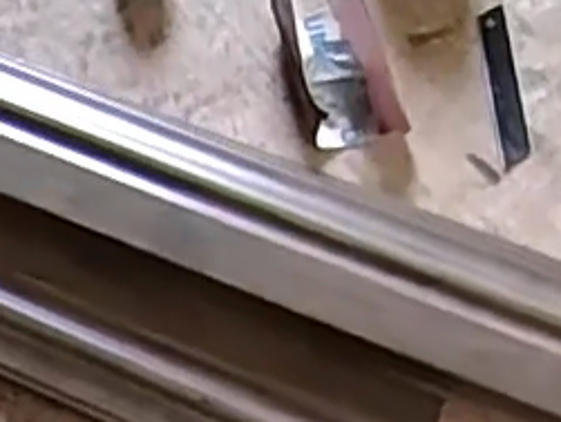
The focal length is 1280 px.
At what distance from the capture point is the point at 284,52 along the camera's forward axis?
71.2 cm

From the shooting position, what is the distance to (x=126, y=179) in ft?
2.09

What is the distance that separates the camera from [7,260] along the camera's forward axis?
64.7 centimetres

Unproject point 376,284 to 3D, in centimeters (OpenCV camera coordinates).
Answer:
(4.6, 3.6, 61.5)

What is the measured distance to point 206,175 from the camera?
0.65 meters

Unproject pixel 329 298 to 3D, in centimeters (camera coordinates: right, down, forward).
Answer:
(2.4, 4.2, 61.7)

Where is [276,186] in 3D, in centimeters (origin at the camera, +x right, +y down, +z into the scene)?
(-0.2, -1.3, 65.1)

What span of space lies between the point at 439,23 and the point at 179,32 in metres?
0.15

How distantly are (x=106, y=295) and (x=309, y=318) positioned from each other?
4.05 inches

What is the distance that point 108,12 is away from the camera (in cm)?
73.2

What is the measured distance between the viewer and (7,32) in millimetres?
724

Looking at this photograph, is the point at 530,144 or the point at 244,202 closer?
the point at 244,202

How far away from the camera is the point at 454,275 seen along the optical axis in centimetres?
62.8

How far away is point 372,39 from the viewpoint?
709 mm

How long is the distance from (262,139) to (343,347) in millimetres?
138

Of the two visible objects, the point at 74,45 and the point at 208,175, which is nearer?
the point at 208,175

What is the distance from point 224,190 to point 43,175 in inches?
3.65

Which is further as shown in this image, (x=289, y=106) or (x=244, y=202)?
(x=289, y=106)

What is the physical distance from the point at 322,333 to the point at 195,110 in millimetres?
159

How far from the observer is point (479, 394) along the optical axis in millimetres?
610

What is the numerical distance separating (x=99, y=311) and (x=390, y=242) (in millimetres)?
149
